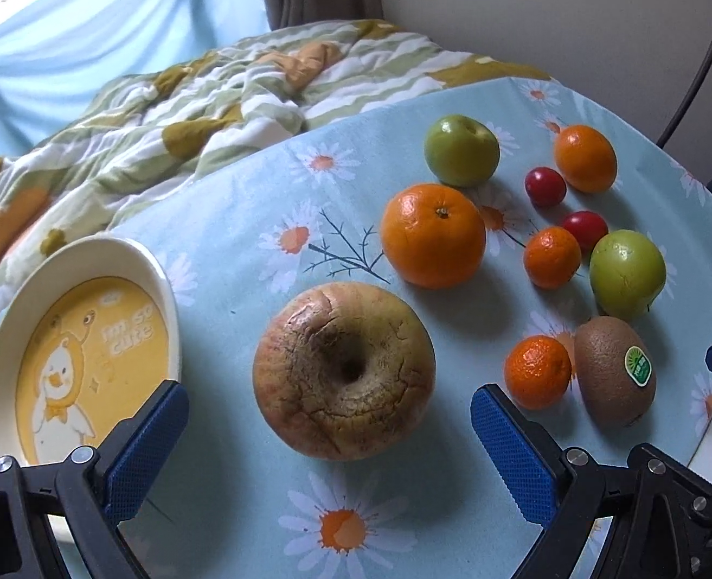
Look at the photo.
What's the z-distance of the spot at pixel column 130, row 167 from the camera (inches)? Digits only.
19.9
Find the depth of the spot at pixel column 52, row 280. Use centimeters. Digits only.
17.5
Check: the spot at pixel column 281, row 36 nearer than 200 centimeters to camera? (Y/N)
Y
